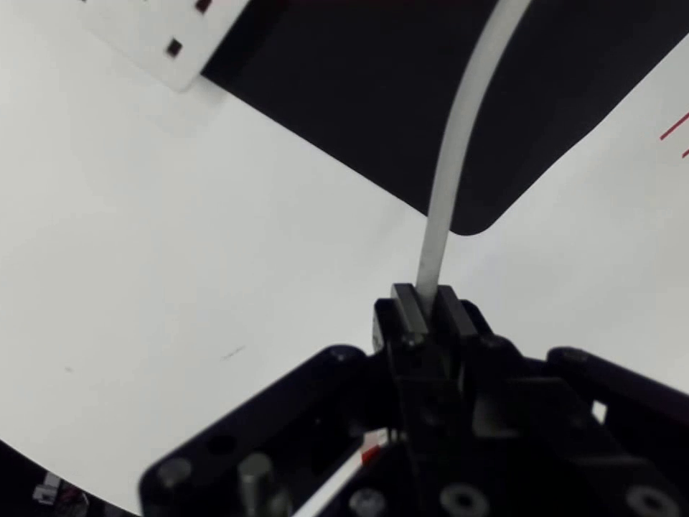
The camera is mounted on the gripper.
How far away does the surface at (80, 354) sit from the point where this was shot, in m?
0.331 meters.
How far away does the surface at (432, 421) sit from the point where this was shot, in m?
0.090 meters.
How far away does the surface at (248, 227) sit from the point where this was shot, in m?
0.297 meters.
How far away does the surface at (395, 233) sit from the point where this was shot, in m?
0.319 meters.
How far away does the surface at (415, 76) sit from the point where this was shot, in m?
0.257 meters.
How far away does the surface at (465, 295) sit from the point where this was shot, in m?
0.362 meters.
